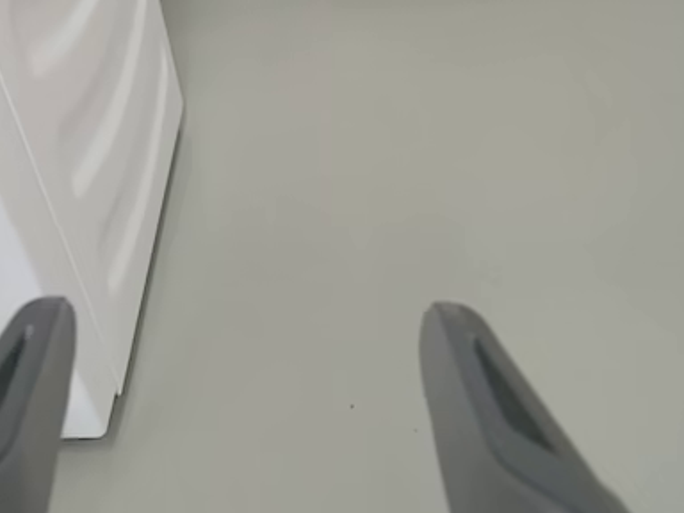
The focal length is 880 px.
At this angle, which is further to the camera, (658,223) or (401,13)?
(401,13)

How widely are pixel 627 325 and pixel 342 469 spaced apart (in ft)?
0.730

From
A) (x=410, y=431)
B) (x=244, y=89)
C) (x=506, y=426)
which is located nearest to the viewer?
(x=506, y=426)

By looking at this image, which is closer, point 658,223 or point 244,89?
point 658,223

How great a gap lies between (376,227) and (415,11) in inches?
14.23

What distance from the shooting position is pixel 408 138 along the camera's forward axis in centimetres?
82.3

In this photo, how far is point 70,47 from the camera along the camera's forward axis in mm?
545

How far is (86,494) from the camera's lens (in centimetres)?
57.7

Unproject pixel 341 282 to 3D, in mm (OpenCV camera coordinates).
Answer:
(-3, 19, 698)

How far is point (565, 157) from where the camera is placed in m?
0.781

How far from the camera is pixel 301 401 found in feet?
2.029

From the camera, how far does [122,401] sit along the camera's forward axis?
0.630m

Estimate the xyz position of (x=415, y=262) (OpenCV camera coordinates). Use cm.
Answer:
(5.5, 0.3, 70.6)

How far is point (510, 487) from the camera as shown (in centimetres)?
8.1

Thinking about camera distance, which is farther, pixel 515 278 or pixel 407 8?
pixel 407 8

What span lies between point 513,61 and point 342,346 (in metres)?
0.392

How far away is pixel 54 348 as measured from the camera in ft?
0.300

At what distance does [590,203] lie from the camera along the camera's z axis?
73.4 centimetres

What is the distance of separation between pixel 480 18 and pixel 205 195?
0.379 m

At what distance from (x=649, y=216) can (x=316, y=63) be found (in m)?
0.381

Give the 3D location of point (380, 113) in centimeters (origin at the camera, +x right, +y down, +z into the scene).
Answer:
(3.5, -13.9, 85.7)

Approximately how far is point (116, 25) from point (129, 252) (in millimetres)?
173

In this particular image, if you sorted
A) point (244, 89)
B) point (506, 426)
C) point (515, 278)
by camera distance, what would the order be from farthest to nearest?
1. point (244, 89)
2. point (515, 278)
3. point (506, 426)
